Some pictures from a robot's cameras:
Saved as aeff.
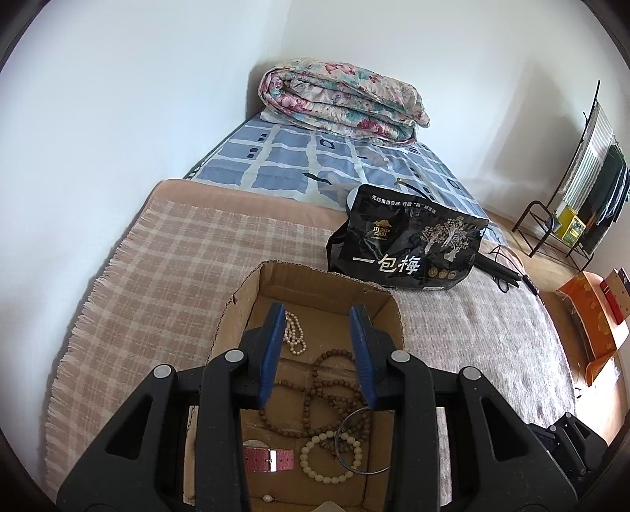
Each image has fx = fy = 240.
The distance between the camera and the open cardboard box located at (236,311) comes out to 23.4 centimetres.
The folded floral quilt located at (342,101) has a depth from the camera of 86.7 centimetres.
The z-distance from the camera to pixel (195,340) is 23.4 centimetres.
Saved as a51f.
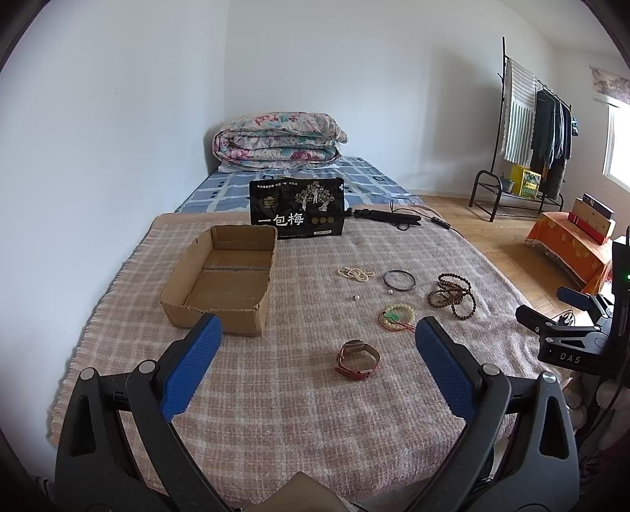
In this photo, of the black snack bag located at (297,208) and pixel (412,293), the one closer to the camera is pixel (412,293).
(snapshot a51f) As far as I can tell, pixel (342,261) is 53.7 centimetres from the camera.
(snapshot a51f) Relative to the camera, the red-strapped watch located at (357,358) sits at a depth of 32.6 centimetres.
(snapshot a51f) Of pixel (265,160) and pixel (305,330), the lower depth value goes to pixel (305,330).
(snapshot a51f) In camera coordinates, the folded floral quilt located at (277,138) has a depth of 121.5 centimetres.
